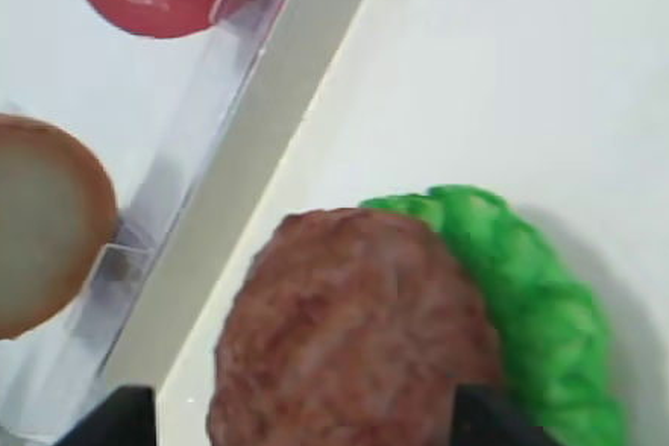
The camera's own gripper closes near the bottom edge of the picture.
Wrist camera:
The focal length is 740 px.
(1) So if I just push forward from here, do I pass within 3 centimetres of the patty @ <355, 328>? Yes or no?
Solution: Yes.
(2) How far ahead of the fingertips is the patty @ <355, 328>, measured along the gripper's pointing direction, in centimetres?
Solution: 5.5
